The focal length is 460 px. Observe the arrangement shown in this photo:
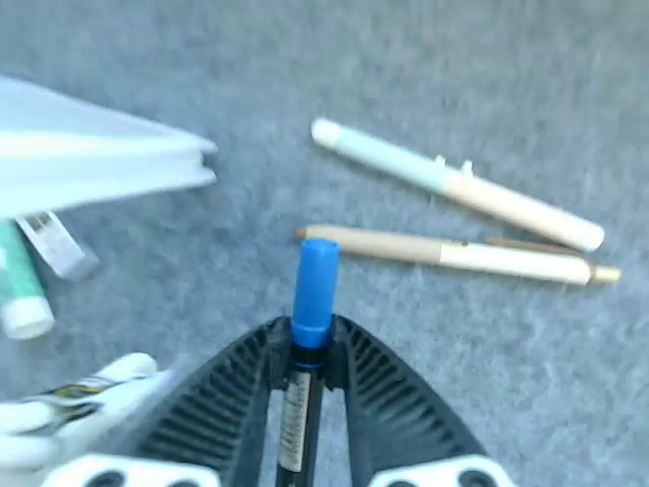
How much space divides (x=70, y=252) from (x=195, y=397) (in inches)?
6.40

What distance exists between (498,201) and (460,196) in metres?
0.017

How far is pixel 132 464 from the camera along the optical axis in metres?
0.074

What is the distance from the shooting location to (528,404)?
0.197 metres

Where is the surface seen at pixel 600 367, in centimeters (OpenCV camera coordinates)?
(11.4, 5.4, 19.9)

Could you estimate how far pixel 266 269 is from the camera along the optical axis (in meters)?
0.220

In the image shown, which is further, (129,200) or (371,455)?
(129,200)

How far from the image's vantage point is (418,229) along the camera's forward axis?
0.219 metres

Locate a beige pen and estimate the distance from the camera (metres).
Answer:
(456, 257), 0.207 metres

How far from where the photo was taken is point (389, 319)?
0.688 ft

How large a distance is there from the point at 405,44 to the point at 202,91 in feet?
0.366

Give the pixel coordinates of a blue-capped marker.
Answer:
(315, 277)

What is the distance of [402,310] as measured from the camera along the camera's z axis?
0.210 metres

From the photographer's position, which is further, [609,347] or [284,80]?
[284,80]

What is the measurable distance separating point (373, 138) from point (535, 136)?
8.0 centimetres

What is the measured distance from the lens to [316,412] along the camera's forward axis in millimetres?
123

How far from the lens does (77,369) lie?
0.215 metres

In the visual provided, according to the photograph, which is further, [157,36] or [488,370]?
[157,36]

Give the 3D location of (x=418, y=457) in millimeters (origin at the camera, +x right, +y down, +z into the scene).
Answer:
(14, 37, 80)
